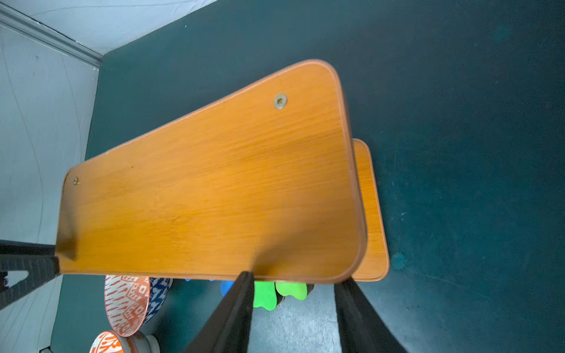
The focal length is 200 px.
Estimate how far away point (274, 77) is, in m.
0.12
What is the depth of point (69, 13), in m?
0.46
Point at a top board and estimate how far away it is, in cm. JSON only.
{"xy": [230, 193], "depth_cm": 11.7}
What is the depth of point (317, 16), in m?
0.27
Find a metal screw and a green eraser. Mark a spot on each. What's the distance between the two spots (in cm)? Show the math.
Metal screw: at (281, 98), depth ≈ 11.1 cm
Green eraser: at (295, 289), depth ≈ 20.3 cm
Difference in the image plane ≈ 15.1 cm
Depth difference = 20.3 - 11.1 = 9.2 cm
Straight-line distance = √(difference in the image plane² + depth difference²) = √(15.1² + 9.2²) = 17.7 cm
